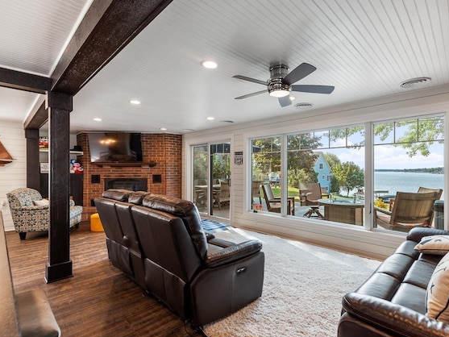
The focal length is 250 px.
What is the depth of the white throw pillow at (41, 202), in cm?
493.9
